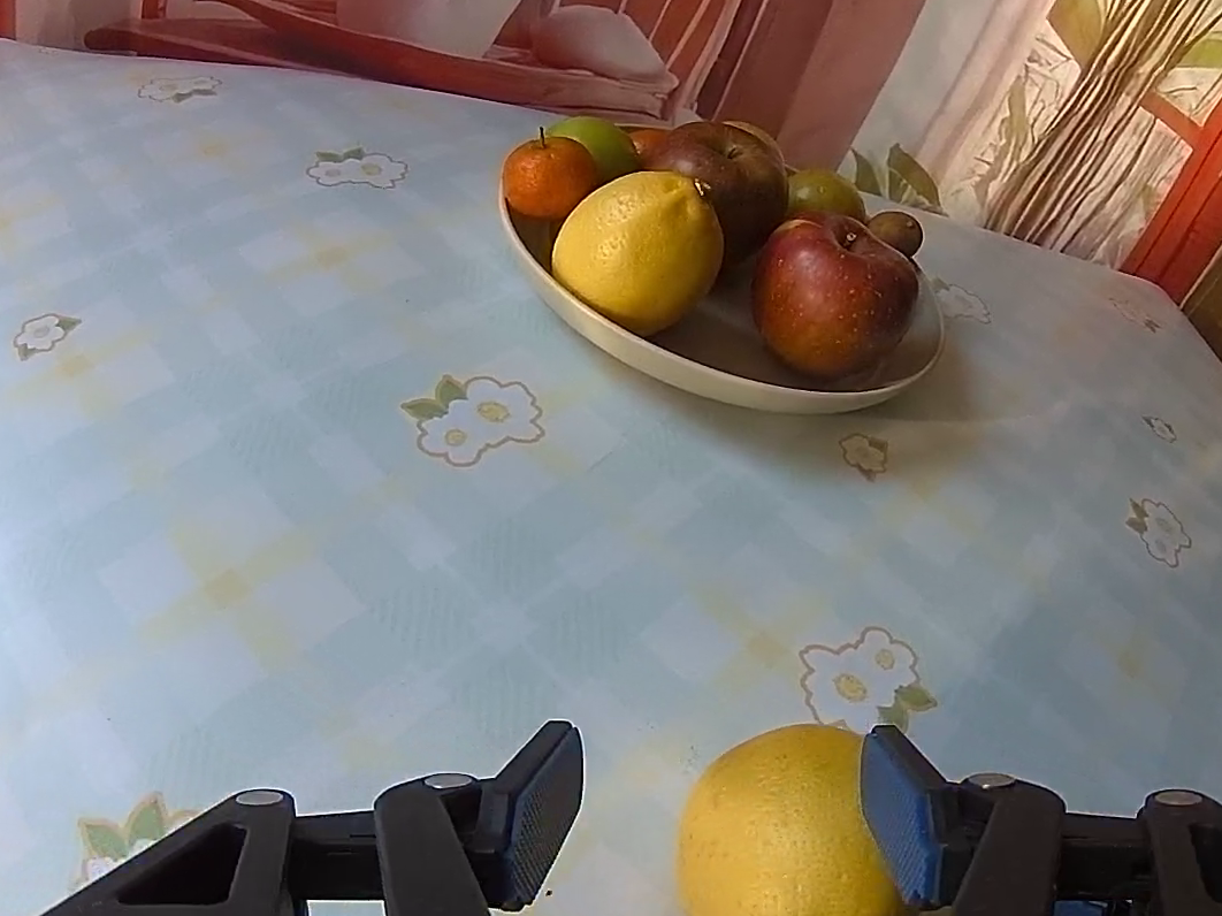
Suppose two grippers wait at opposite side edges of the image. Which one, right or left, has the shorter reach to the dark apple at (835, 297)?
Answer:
right
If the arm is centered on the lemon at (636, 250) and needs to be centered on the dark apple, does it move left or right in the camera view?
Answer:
right
